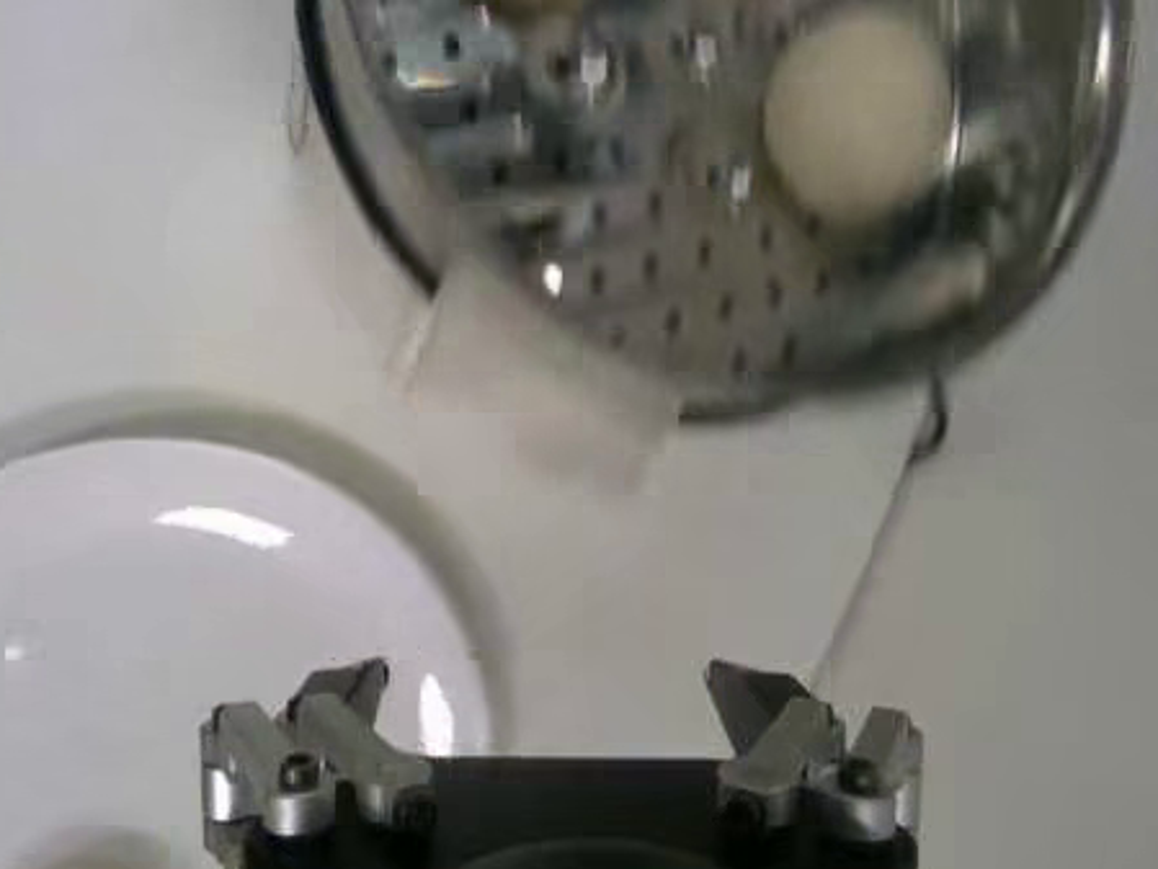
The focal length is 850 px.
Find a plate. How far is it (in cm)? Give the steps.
Pixel: (119, 589)
Edges: (104, 442), (108, 857)
Apparent size = √((108 - 104)² + (857 - 442)²) = 415 px
Real size ≈ 18.8 cm
Distance from the camera = focal length × real size / apparent size = 850 × 18.8 / 415 = 38.5 cm
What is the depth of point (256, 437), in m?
0.407
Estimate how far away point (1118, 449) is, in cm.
59.2
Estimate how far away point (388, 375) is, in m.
0.429
